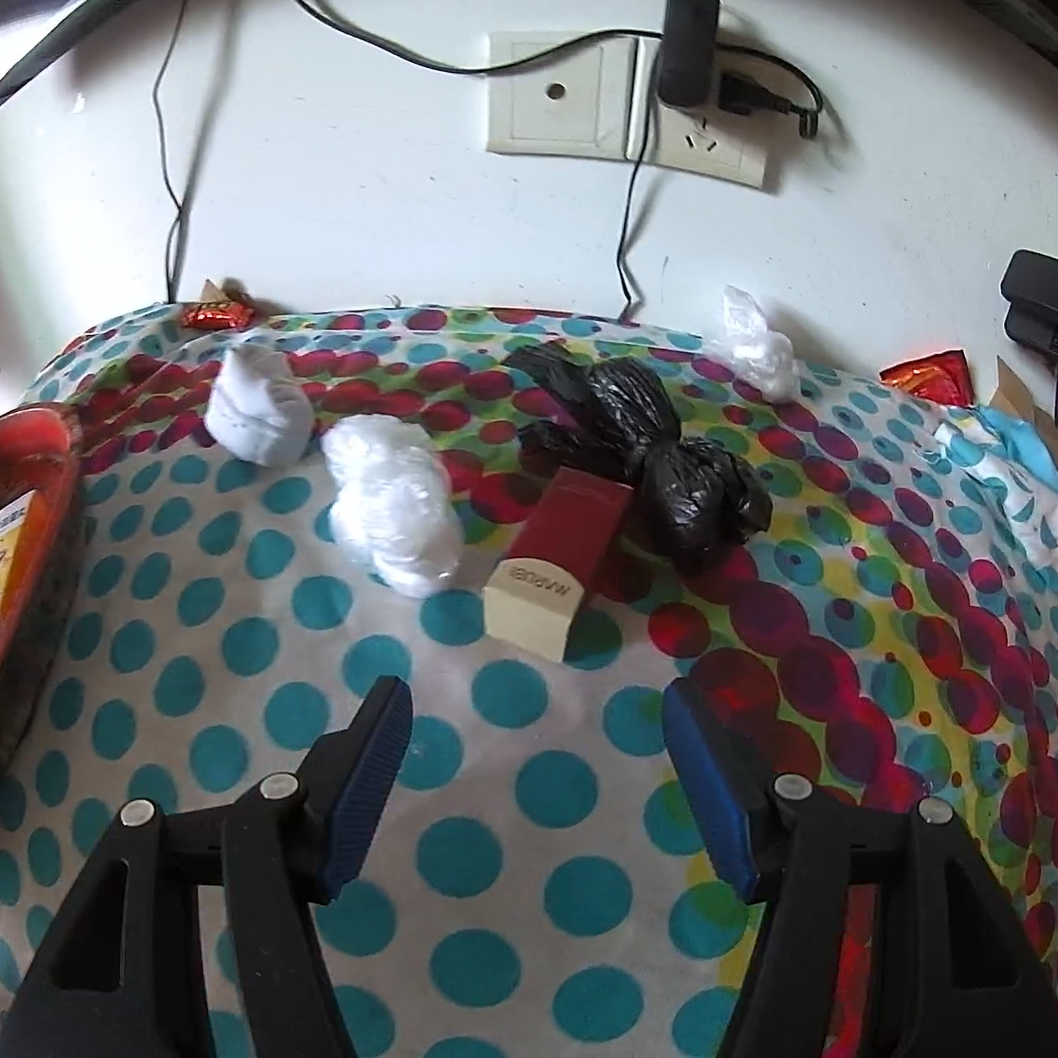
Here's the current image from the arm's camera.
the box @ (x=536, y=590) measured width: 1 inch.
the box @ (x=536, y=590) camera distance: 6 inches.
